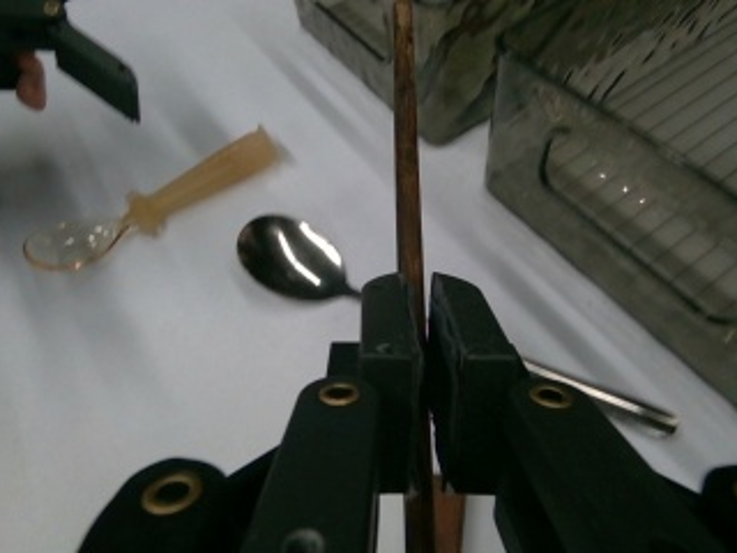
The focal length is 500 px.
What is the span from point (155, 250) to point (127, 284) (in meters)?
0.021

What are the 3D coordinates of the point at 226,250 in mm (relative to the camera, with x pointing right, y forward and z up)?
(-68, 241, 13)

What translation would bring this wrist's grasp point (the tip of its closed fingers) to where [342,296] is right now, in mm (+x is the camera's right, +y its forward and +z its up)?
(-20, 107, -2)

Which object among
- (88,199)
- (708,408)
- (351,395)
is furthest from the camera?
(88,199)

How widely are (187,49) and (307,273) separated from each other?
0.211 metres

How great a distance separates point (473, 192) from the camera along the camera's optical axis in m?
0.240

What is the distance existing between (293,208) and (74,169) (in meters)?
0.139

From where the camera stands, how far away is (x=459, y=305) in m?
0.086

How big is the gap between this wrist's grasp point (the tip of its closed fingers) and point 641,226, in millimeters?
101

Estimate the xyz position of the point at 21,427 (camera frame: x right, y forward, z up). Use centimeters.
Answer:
(-14.5, 20.7, -6.3)

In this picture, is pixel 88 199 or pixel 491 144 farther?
pixel 88 199

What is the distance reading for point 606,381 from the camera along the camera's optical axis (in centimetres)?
18.6

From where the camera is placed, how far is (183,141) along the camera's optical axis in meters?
0.285

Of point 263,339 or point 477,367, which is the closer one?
point 477,367

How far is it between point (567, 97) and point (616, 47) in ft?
0.331

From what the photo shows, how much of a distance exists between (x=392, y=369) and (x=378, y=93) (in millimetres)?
234

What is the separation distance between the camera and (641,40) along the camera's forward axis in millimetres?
241

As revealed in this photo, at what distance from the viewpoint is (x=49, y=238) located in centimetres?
25.9

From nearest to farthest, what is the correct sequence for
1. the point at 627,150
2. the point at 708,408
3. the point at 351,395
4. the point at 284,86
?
the point at 351,395 < the point at 627,150 < the point at 708,408 < the point at 284,86

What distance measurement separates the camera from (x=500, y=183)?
22.3cm

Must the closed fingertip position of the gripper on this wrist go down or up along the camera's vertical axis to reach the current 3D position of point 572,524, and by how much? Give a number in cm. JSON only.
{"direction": "down", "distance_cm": 1.9}

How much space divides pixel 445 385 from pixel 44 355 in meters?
0.216

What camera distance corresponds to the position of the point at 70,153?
0.293 meters

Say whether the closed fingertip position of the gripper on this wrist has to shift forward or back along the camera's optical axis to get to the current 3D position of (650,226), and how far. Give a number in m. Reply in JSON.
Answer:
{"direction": "forward", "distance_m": 0.050}

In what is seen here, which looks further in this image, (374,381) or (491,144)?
(491,144)

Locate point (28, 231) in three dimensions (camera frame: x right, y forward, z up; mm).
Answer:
(-181, 265, 24)

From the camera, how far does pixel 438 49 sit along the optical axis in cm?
20.8
